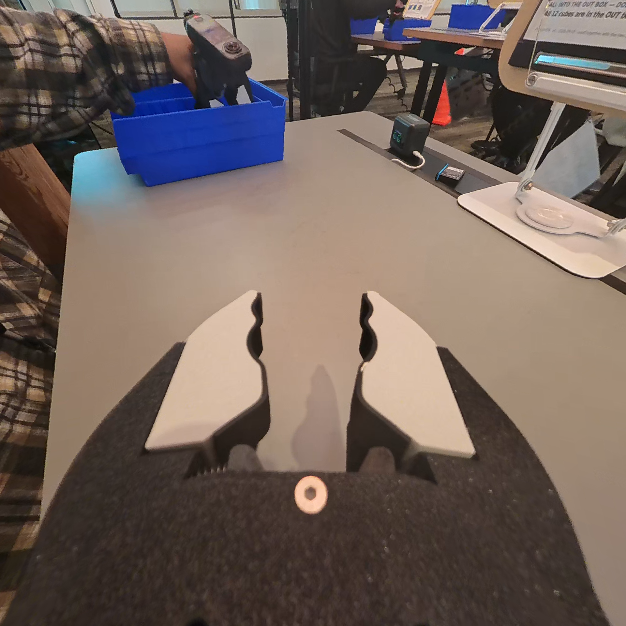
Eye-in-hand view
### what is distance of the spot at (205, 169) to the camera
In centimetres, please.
48.3 cm.

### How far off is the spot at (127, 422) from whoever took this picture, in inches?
2.6 in.

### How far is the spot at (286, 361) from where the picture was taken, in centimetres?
24.7 cm.

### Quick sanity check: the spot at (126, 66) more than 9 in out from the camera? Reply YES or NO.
YES.

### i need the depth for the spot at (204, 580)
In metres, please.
0.039 m.

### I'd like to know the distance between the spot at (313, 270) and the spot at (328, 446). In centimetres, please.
20.3 cm.

